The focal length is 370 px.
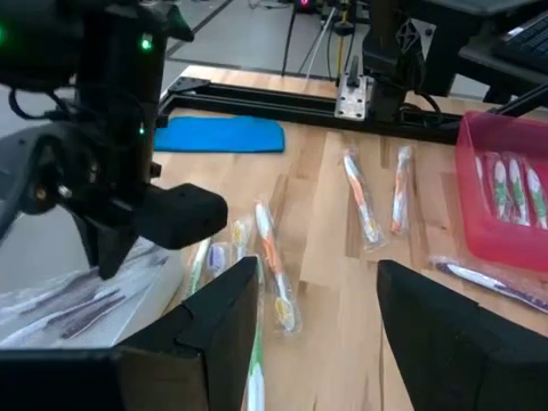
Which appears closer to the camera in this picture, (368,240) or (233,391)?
(233,391)

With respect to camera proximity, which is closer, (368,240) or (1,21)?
(1,21)

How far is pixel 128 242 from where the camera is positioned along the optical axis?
0.993 ft

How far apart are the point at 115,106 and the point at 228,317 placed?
22.1 centimetres

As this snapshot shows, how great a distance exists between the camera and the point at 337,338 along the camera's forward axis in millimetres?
340

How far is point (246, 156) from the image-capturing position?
54.8 centimetres

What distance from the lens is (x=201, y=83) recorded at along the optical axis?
0.680 m

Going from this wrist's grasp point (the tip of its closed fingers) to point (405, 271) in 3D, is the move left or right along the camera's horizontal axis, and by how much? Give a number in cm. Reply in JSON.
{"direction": "right", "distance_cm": 2.1}

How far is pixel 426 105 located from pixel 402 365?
691mm

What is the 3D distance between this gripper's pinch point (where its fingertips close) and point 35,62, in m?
0.195

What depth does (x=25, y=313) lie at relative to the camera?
31.3cm

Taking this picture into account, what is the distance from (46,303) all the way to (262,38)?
3345 mm

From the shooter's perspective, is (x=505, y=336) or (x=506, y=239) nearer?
(x=505, y=336)

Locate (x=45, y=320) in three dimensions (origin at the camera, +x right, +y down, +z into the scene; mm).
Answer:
(-198, 100, 323)

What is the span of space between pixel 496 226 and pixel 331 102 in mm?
364

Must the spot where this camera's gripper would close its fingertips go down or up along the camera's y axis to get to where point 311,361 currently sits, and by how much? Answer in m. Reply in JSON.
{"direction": "down", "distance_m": 0.117}

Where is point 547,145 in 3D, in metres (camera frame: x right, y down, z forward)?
(0.425, -0.093, 0.557)

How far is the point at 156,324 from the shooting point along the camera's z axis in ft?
0.221

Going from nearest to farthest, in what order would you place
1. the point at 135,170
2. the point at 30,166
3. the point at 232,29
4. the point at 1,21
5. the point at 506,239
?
the point at 1,21
the point at 30,166
the point at 135,170
the point at 506,239
the point at 232,29

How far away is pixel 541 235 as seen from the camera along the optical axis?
1.208 feet

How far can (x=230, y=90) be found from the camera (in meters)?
0.673

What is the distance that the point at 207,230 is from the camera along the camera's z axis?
0.866ft

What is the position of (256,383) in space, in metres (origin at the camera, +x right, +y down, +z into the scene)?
(-0.014, 0.146, 0.302)

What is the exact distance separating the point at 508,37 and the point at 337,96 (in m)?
0.403

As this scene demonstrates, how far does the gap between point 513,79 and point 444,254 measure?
0.486 meters

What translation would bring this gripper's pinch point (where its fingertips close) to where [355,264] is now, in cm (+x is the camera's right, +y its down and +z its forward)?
(7.7, 4.5, 29.7)

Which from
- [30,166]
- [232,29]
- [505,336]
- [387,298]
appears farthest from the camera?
[232,29]
